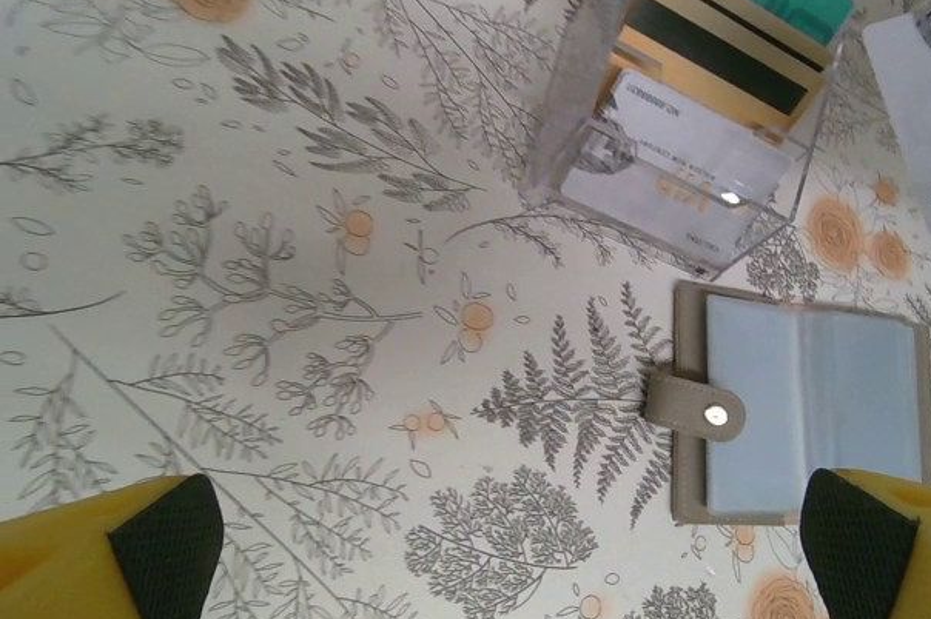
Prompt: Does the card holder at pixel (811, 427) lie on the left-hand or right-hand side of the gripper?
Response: right

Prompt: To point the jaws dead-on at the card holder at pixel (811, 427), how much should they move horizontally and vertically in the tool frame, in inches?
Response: right: 5.6 inches and down: 4.3 inches

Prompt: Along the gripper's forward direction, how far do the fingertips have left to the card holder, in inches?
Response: around 5.9 inches

